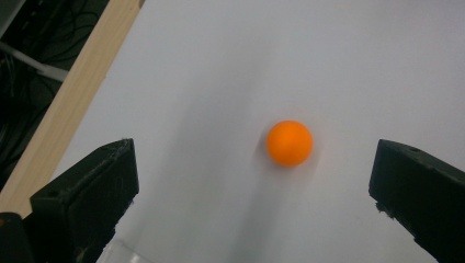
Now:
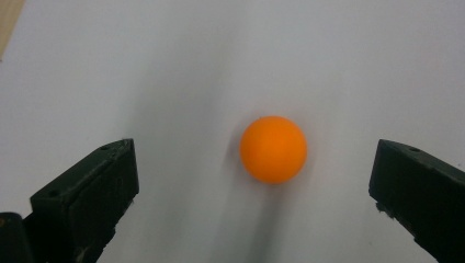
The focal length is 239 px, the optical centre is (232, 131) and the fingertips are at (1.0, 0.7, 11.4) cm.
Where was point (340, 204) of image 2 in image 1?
[343, 197]
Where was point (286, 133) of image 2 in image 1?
[298, 132]
